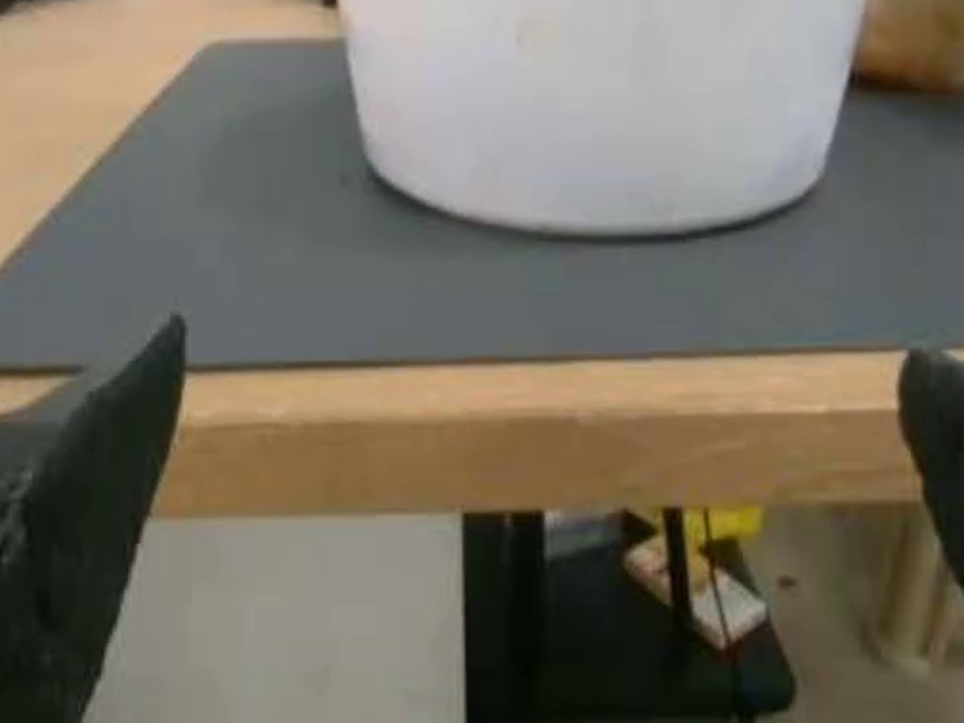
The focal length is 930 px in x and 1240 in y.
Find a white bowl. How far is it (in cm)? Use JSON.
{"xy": [604, 25], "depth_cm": 30.2}
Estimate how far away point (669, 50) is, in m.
0.309
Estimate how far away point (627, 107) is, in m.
0.316
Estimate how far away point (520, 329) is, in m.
0.299
